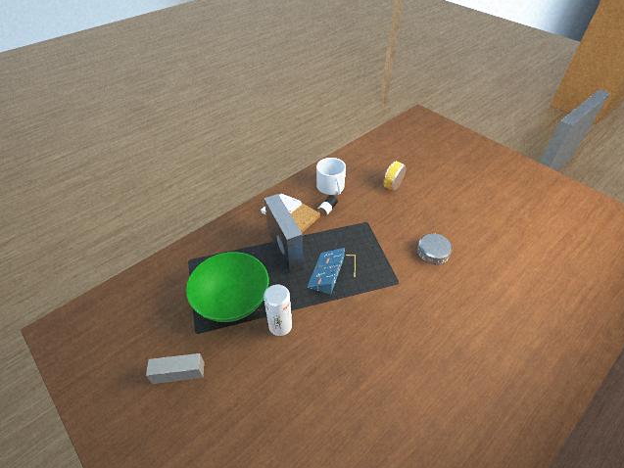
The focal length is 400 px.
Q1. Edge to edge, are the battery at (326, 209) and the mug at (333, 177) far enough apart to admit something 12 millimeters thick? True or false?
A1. True.

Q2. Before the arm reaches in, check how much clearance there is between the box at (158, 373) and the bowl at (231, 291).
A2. 73 millimeters.

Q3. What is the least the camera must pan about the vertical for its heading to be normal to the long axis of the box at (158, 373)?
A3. 7 degrees.

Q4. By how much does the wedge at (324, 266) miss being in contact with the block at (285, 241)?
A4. 27 millimeters.

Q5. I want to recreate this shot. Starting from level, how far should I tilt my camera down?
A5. 48 degrees.

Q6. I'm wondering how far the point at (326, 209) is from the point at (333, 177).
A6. 102 millimeters.

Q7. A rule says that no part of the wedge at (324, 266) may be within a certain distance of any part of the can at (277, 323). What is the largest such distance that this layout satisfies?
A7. 96 millimeters.

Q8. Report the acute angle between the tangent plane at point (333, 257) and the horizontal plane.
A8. 36 degrees.

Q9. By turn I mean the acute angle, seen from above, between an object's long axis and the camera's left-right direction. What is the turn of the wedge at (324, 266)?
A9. 71 degrees.

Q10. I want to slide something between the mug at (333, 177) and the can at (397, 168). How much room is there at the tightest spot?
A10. 115 millimeters.

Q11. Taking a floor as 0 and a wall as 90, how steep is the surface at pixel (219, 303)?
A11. 3 degrees.

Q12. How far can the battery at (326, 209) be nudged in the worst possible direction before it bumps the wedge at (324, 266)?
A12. 132 millimeters.

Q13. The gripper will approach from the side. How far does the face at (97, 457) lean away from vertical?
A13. 90 degrees.

